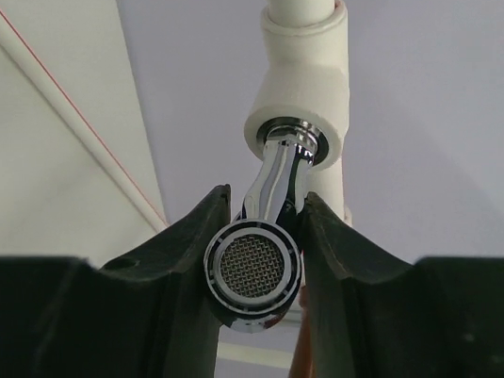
How far is it from the fingertips to the shiny chrome faucet seen at x=254, y=270? Answer in a sentence. The gap from the gripper tips to the shiny chrome faucet seen at x=254, y=270 is around 0.050m.
